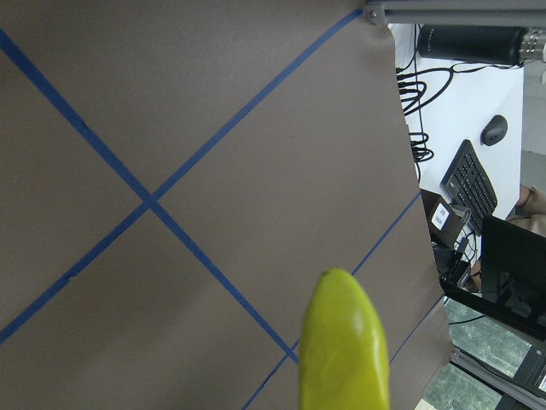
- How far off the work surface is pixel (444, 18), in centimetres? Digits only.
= 10.6
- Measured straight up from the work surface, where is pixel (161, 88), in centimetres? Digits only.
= 0.0
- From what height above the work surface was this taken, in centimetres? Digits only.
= 36.1
